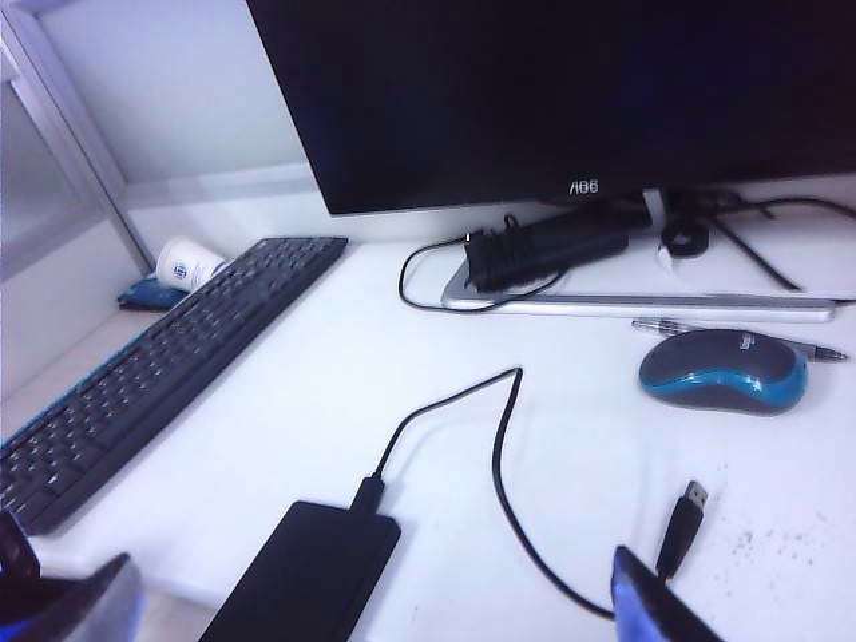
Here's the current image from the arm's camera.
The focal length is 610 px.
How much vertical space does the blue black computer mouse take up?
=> It's 3.5 centimeters tall.
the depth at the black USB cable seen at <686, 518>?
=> 31.7 centimeters, roughly.
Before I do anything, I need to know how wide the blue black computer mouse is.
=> 4.9 centimeters or so.
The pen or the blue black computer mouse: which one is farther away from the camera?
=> The pen lies farther out.
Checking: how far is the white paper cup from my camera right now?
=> The depth is 82.7 centimeters.
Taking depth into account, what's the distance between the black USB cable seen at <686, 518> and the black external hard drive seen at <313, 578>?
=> Close to 20.8 centimeters.
